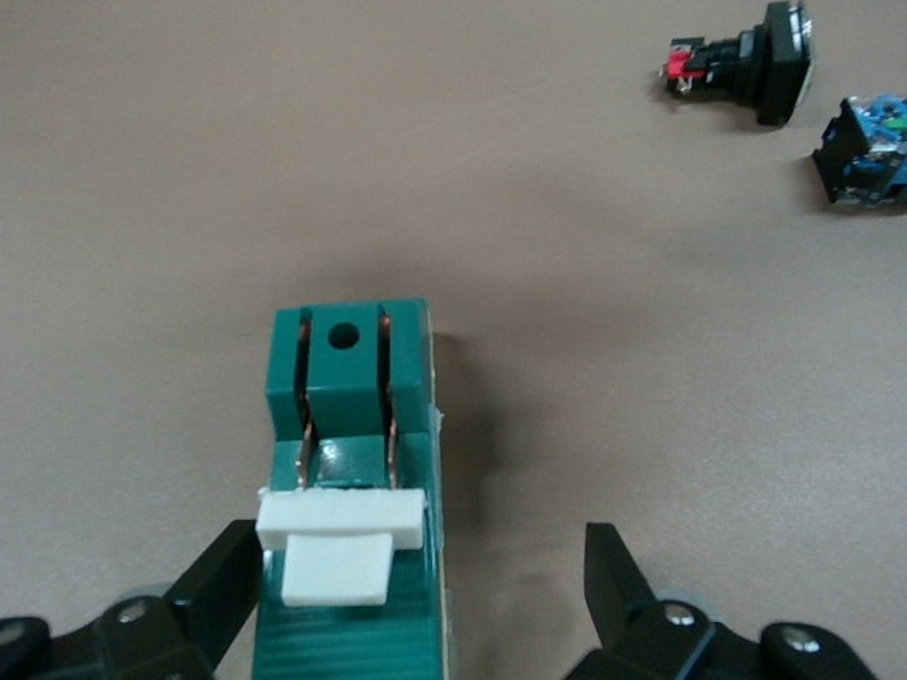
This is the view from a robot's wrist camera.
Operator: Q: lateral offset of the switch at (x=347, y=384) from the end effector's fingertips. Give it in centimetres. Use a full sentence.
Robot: I need to move sideways to line up with the switch at (x=347, y=384), and the move is 1.8 centimetres left.
